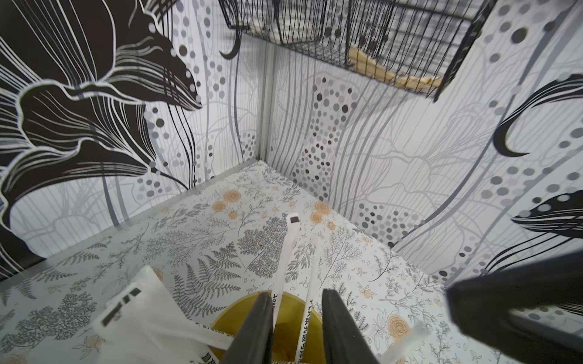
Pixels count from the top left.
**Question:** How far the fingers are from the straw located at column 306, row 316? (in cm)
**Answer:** About 9.6 cm

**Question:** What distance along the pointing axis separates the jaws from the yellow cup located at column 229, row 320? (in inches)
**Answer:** About 1.8 in

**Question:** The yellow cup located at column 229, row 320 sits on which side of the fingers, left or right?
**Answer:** Left

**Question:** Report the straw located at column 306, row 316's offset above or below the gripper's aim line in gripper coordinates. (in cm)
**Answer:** 8.4 cm down

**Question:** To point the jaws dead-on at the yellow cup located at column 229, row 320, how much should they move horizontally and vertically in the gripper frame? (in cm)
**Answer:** 5.6 cm left; 8.9 cm down

